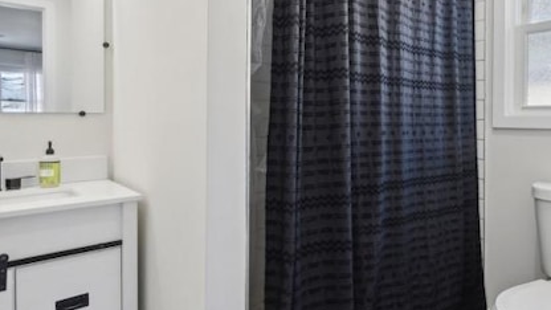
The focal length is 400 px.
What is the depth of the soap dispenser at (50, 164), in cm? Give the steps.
Opposite edges: (49, 140), (48, 187)
True span ≈ 17.9 cm
Span in the image = √((49 - 48)² + (187 - 140)²) = 47 px
Distance from the camera = focal length × true span / span in the image = 400 × 17.9 / 47 = 152.3 cm
